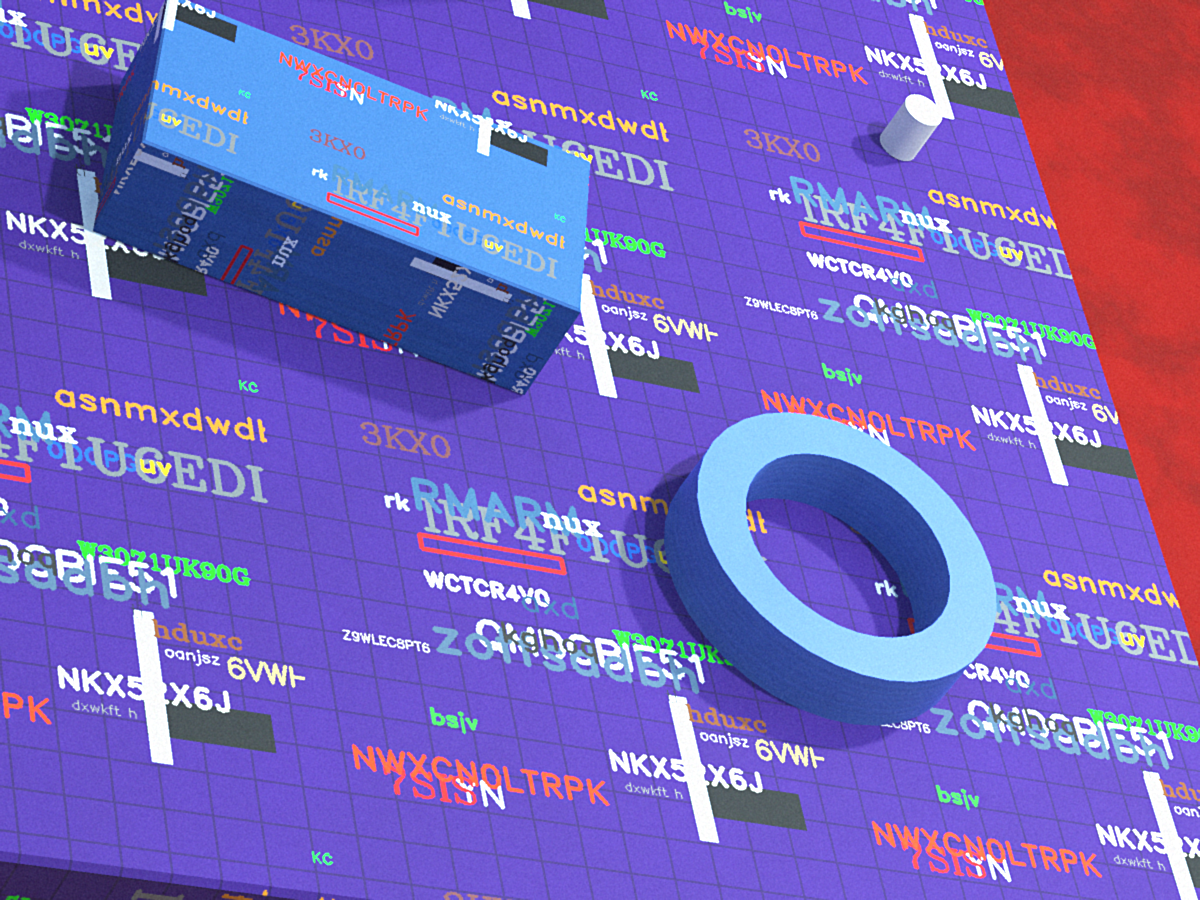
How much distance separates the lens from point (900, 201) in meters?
1.554

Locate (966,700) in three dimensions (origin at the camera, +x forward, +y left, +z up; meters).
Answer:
(1.392, -0.121, -0.083)

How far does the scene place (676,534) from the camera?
136.7 centimetres

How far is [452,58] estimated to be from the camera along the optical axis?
148.8 cm

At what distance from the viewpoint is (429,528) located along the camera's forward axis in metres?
1.329

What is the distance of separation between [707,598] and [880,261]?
0.220 meters

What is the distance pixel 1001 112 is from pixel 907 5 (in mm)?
58

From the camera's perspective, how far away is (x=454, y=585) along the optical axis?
1317 millimetres

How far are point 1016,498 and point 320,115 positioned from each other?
0.944 feet

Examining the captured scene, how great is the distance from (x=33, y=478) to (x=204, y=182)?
121mm

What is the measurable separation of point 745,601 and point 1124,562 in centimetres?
19.5

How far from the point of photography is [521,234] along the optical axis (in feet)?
4.501

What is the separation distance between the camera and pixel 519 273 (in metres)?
1.359

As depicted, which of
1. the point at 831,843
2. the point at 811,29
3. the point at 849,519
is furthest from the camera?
the point at 811,29

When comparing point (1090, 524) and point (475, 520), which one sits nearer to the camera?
point (475, 520)

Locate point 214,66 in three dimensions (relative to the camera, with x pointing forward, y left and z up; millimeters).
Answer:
(1356, 124, 123)

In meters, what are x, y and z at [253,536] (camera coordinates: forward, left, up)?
(1.291, 0.106, -0.026)

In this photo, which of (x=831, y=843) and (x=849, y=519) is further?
(x=849, y=519)

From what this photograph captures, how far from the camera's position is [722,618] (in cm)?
134.7

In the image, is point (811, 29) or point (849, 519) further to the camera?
point (811, 29)

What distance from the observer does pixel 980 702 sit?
54.89 inches

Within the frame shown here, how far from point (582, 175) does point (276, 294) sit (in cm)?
11.6

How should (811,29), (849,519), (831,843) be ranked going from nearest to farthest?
(831,843)
(849,519)
(811,29)
